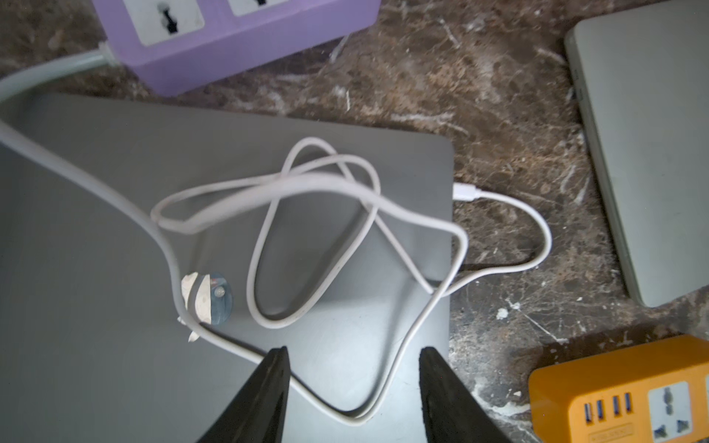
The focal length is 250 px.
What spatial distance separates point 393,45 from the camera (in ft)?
0.590

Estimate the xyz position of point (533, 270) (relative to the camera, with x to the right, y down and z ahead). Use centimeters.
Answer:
(14.0, 3.5, 19.0)

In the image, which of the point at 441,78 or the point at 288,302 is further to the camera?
the point at 441,78

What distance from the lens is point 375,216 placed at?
0.156 meters

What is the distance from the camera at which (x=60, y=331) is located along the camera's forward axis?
134 mm

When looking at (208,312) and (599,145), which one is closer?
(208,312)

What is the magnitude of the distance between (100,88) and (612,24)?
1.193 feet

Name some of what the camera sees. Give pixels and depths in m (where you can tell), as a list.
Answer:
- white cord (326, 183)
- dark laptop (96, 249): 0.138 m

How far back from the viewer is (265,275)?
0.491 ft

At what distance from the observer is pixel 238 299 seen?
147 mm

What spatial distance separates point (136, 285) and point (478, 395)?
235mm

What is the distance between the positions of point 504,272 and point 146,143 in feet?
0.813

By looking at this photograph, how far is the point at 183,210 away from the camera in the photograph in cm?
14.5

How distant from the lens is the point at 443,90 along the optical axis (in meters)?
0.184

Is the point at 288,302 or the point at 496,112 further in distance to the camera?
the point at 496,112

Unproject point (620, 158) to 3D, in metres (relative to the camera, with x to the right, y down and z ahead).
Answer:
(0.205, -0.044, 0.188)

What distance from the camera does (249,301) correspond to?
0.478 feet

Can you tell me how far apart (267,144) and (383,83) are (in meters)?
0.093
